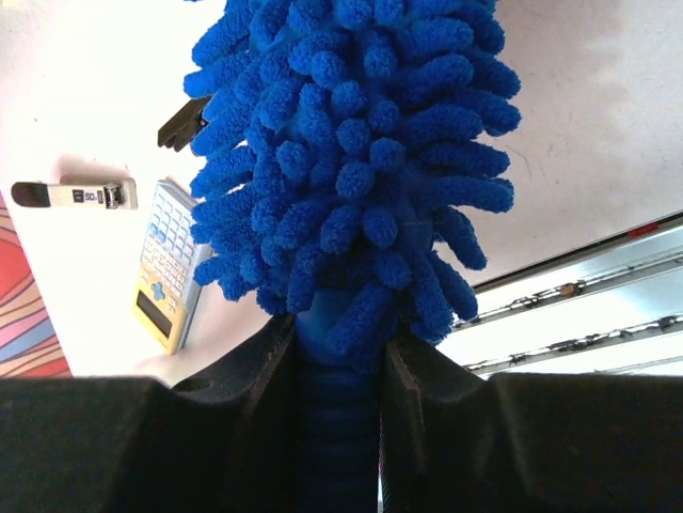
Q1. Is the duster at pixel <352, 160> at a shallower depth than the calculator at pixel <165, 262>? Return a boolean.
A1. True

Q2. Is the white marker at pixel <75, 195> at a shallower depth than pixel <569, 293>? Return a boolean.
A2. False

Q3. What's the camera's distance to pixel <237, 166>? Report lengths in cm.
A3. ~11.4 cm.

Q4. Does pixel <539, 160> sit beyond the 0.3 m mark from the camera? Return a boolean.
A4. False

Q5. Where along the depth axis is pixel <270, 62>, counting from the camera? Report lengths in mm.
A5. ~104 mm.

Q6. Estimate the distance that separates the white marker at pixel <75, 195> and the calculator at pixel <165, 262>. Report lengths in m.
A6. ~0.125 m.

